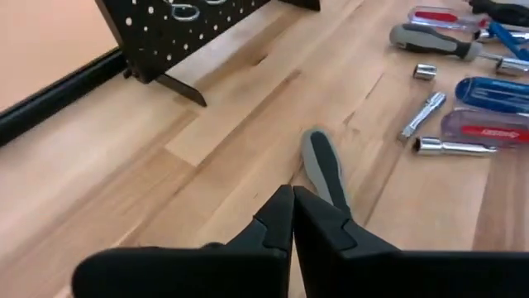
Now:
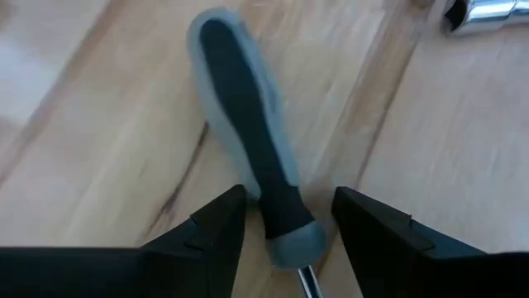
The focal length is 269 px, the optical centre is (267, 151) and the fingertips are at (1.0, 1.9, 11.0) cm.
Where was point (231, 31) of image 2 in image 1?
[325, 137]
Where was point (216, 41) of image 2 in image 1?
[317, 140]
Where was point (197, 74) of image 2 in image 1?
[305, 151]
